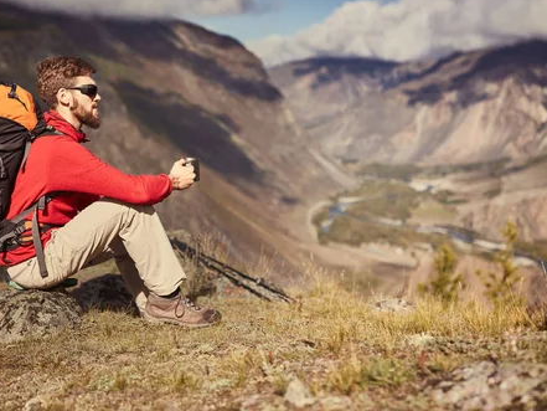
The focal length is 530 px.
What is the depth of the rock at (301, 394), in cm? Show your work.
Endpoints: (287, 386), (313, 404)
Physical span ≈ 22.3 cm
Span in the image = √((313 − 287)² + (404 − 386)²) = 32 px
Depth = focal length × physical span ÷ span in the image = 530 × 22.3 ÷ 32 = 369.3 cm
